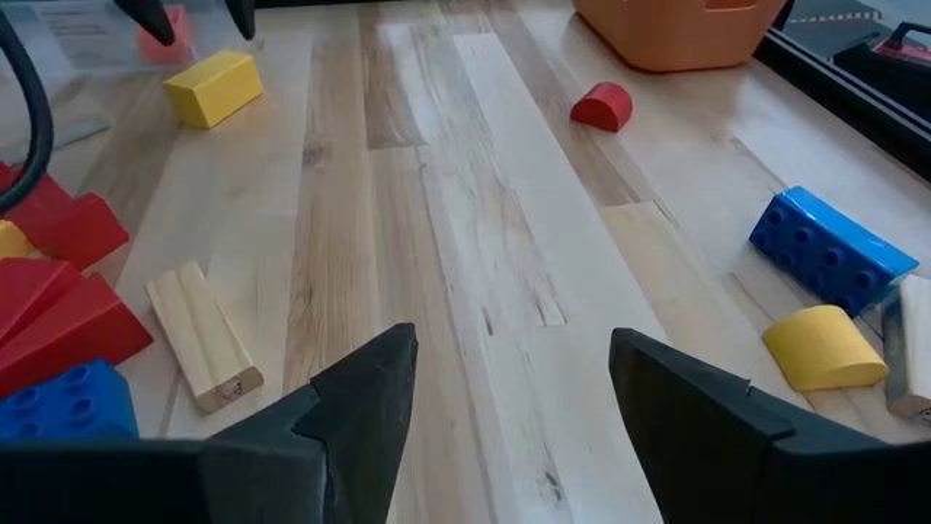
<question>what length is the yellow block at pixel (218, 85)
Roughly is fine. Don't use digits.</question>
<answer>Seven centimetres.</answer>
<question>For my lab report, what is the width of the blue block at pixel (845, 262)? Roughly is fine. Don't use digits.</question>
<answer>Four centimetres.</answer>
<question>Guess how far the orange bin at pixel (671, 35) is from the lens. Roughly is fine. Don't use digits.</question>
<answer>Thirty-seven centimetres.</answer>
